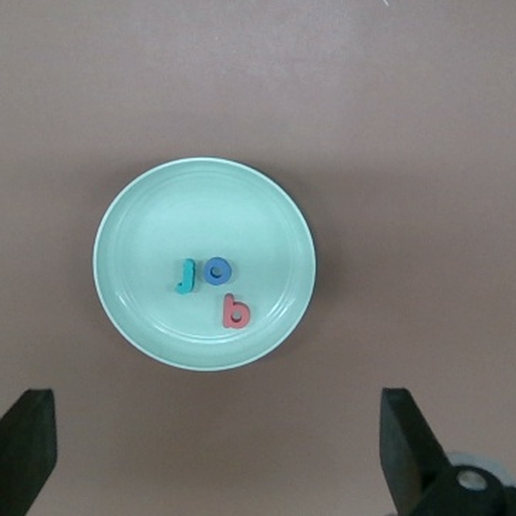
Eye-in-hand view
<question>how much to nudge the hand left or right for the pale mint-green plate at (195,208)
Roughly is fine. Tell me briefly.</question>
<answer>Approximately 4 cm to the left.</answer>
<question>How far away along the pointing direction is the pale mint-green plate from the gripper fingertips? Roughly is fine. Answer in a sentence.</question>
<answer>I'd say 34 cm.</answer>
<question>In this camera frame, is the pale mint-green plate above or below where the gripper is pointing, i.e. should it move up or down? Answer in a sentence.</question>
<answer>Go up.</answer>
